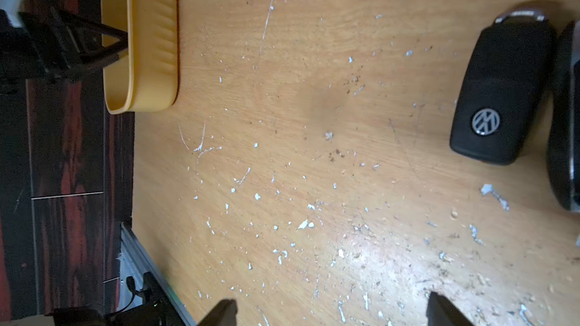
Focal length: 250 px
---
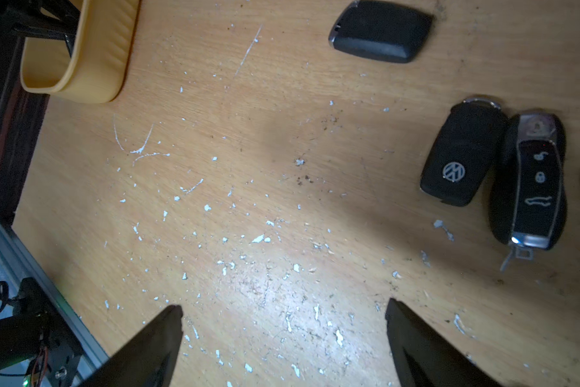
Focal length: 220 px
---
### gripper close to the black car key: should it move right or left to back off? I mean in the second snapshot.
left

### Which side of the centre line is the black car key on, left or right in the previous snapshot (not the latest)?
right

